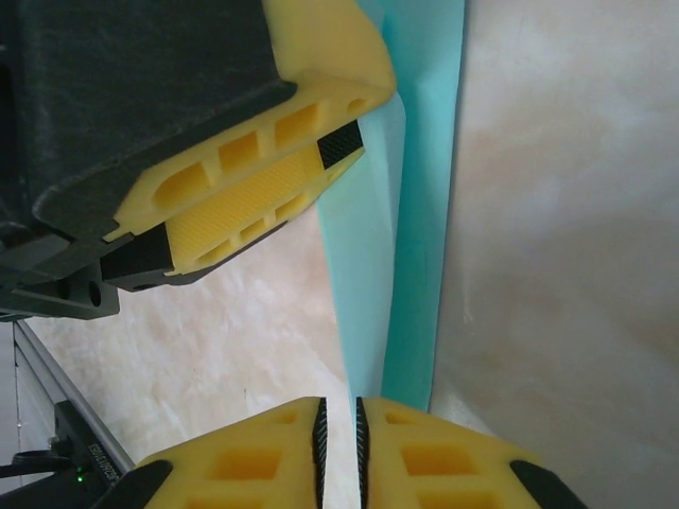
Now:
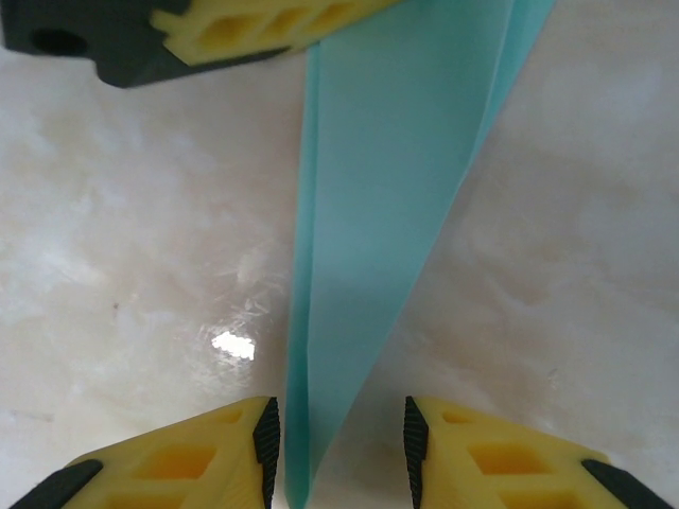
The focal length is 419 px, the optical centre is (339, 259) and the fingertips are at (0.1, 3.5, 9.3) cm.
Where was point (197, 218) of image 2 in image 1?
[271, 335]
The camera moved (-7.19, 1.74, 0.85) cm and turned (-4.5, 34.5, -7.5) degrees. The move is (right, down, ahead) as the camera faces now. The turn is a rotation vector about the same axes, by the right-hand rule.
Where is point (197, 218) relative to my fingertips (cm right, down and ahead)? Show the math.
Same point in image 1: (271, 335)
Lens distortion: small
With the camera's turn undone = (271, 335) rotated by (4.5, -34.5, 7.5) degrees = (-70, 288)
Disparity in x = -70 - 197 = -267 px
Pixels from centre = -70 - 339 = -409 px
Depth = (focal length * move right - pixels from centre * move ahead) / disparity = (419 * (-7.19) - (-409) * 0.85) / (-267) = (-3012.61 - (-347.65)) / (-267) = -2664.96 / (-267) = 10.0 cm
Right of the camera = (x - centre x) * depth / focal length = (197 - 339) * 10.0 / 419 = -3.4 cm
Down from the camera = (y - centre y) * depth / focal length = (218 - 259) * 10.0 / 419 = -1.0 cm
From the fingertips = (right, down, depth) - fingertips = (-3.4, -1.0, 10.0) - (0.1, 3.5, 9.3) = (-3.5, -4.5, 0.7) cm
Between the fingers? no
